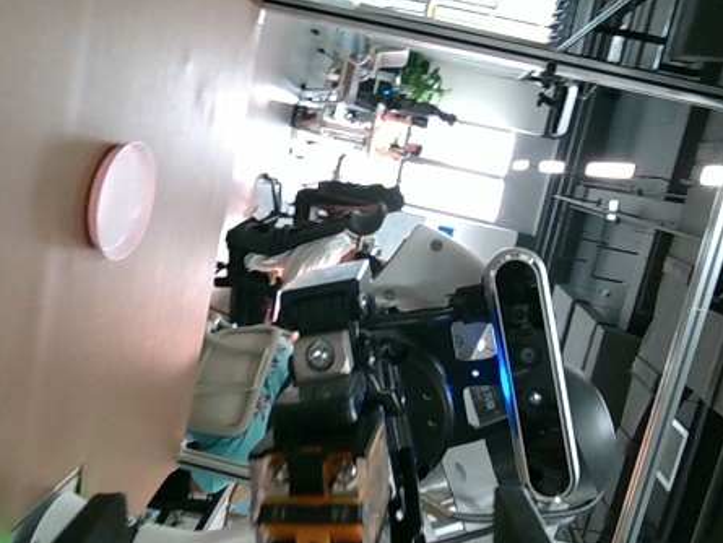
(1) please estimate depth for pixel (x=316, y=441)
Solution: Around 14.2 cm.
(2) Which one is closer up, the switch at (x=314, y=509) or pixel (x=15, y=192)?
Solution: The switch at (x=314, y=509) is closer.
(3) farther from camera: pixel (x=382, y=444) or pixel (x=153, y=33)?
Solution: Pixel (x=153, y=33) is the farther one.
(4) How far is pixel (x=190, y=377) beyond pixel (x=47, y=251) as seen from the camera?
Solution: Depth difference is 83.8 cm.
